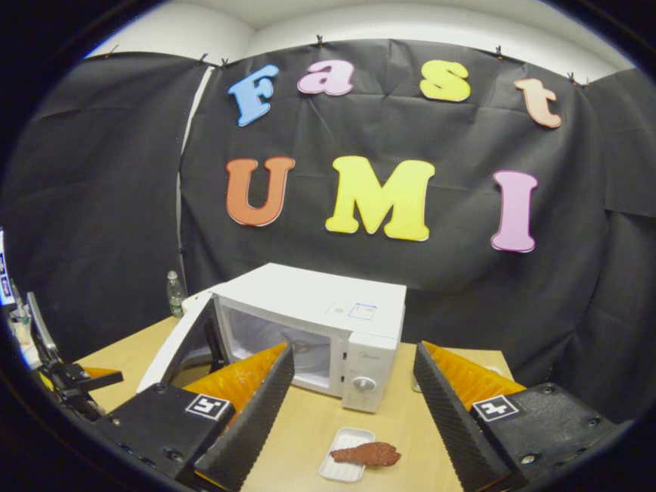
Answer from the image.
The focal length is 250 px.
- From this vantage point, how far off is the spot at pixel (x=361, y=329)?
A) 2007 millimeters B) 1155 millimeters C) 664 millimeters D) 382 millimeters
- D
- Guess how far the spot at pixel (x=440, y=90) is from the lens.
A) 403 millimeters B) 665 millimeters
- B
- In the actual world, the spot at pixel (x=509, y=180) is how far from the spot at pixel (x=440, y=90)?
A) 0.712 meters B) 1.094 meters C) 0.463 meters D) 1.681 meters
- C
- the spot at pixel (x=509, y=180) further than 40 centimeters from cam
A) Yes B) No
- A
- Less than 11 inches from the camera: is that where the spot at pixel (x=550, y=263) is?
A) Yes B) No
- B
